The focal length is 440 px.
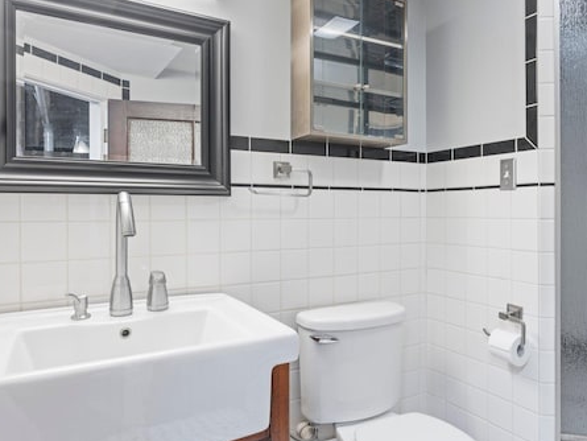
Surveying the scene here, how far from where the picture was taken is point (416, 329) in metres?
2.05

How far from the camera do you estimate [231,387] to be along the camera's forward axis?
1.02m

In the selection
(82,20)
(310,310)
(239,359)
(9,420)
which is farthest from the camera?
(310,310)

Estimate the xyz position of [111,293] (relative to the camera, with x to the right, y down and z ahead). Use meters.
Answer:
(-0.52, 0.21, 1.35)

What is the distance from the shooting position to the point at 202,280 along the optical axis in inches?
63.3

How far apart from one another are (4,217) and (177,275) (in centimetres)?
51

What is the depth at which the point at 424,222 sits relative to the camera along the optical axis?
6.84ft

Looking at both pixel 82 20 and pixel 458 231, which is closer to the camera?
pixel 82 20

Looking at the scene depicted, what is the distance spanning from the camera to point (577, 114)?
59.8 inches

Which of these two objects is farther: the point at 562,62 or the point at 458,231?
the point at 458,231

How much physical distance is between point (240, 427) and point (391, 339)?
823 mm

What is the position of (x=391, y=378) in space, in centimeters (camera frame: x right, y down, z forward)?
(39, 62, 170)

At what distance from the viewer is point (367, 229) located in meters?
1.94

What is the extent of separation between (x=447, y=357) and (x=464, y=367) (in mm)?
109

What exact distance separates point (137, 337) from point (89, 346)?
0.40 feet

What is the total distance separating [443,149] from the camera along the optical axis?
197 centimetres

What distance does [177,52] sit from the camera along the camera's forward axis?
155cm

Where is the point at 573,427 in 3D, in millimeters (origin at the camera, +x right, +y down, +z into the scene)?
(1040, 768, 1544)

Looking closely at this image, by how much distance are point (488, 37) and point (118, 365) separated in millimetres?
1756

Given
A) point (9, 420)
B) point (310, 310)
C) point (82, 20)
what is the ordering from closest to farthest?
point (9, 420)
point (82, 20)
point (310, 310)

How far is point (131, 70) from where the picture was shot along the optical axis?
149cm

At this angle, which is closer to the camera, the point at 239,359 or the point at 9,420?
the point at 9,420

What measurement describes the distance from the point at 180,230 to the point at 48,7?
764mm
